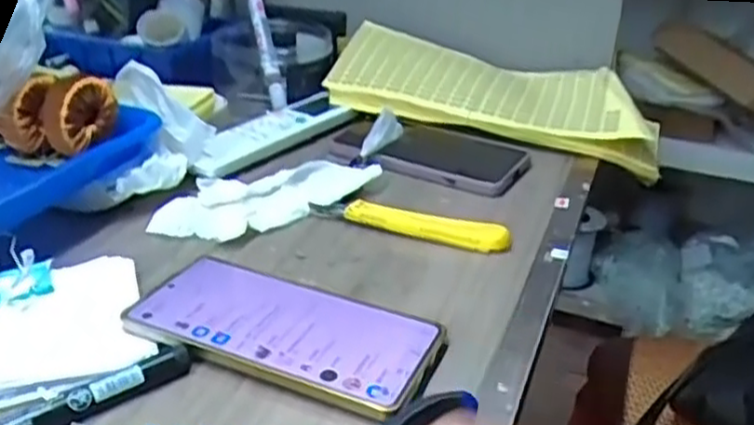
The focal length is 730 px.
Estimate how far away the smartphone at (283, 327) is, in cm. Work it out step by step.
Edge pixels: (154, 290), (422, 379)
True size parallel to the image plane ≈ 15.4 cm
Size in the image = √((422 − 154)² + (379 − 290)²) = 282 px
Distance from the camera = focal length × true size / size in the image = 730 × 15.4 / 282 = 39.9 cm
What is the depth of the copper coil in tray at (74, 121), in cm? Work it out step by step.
Edge pixels: (75, 76), (74, 155)
True size parallel to the image plane ≈ 5.6 cm
Size in the image = √((75 − 74)² + (155 − 76)²) = 79 px
Distance from the camera = focal length × true size / size in the image = 730 × 5.6 / 79 = 51.7 cm
